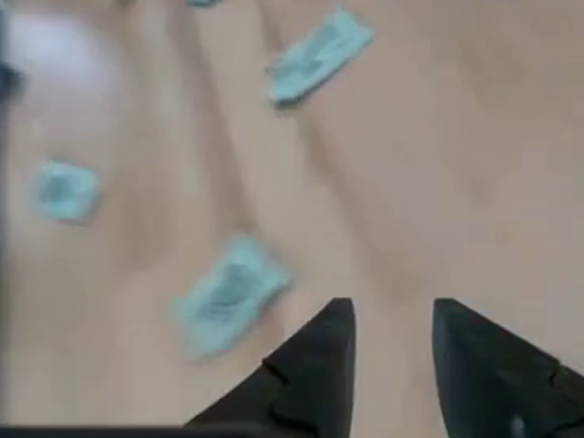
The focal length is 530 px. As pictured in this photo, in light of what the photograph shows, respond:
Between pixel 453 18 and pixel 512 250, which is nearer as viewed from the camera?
pixel 512 250

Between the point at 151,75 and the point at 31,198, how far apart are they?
11.3 cm

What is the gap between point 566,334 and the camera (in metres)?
0.17

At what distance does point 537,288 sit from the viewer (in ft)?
0.61

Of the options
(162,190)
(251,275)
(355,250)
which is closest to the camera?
(355,250)

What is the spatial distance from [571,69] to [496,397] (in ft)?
0.60

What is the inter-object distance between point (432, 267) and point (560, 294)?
0.05 meters

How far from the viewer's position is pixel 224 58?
1.054 feet

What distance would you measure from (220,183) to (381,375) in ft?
0.44

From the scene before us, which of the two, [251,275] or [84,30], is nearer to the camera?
[251,275]

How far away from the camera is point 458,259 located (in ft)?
0.67

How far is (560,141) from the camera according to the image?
7.88 inches

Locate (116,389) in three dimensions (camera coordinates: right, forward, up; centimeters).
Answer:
(-8.6, 26.8, -8.4)

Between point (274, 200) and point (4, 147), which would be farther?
point (4, 147)

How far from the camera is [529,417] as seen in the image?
0.198 feet

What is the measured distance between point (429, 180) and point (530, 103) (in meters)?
0.05

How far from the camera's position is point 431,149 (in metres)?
0.23

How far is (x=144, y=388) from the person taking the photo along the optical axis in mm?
259

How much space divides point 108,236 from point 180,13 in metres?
0.16

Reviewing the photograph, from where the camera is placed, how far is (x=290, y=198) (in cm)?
25.7

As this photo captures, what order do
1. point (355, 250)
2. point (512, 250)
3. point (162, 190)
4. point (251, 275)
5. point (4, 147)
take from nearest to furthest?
point (512, 250) → point (355, 250) → point (251, 275) → point (162, 190) → point (4, 147)

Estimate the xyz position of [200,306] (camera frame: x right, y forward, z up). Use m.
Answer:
(-0.043, 0.260, -0.042)

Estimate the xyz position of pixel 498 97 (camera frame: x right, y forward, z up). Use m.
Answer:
(0.088, 0.221, 0.052)
